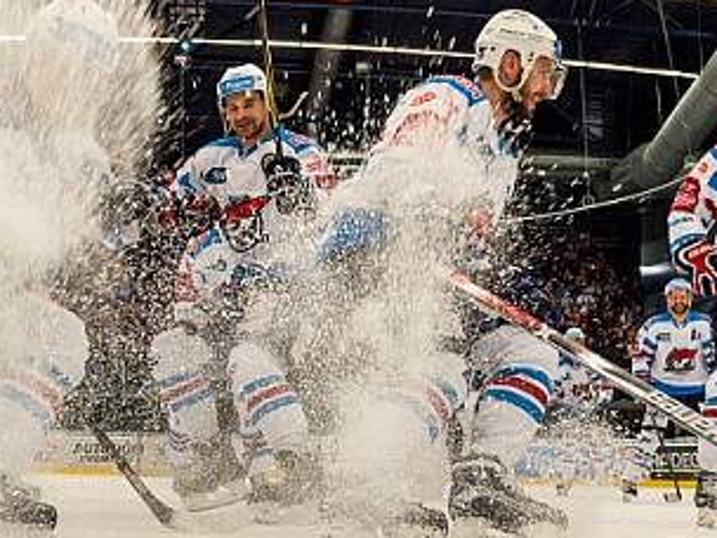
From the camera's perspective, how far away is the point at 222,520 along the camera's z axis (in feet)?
12.9

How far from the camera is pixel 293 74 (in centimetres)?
1794

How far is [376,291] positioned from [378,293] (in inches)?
0.4

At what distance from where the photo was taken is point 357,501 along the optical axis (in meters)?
3.42

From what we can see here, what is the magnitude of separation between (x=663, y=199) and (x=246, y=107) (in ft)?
48.2

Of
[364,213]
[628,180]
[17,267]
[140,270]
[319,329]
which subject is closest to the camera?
[17,267]

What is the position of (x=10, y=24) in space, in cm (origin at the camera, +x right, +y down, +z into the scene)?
(-108, -76, 353)

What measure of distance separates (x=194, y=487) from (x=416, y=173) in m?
2.16

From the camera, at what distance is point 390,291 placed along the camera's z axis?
12.1ft

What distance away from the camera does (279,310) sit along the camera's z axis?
4.51 m

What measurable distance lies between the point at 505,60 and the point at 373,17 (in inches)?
521

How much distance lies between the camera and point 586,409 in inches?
417

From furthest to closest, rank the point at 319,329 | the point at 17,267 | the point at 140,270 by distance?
the point at 140,270 → the point at 319,329 → the point at 17,267

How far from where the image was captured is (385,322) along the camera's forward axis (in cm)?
375

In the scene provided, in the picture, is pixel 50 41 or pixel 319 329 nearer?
pixel 50 41

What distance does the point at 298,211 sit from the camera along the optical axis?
4.98 m

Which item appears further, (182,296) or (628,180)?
(628,180)

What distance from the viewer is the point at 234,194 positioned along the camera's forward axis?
16.7ft

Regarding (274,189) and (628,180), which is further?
(628,180)

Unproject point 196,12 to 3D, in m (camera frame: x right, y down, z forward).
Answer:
(-1.62, -2.55, 11.61)

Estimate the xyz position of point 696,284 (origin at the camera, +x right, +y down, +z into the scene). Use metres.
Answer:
(1.42, 0.07, 5.27)

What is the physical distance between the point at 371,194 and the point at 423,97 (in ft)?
1.02

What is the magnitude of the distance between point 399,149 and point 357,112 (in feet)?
54.9
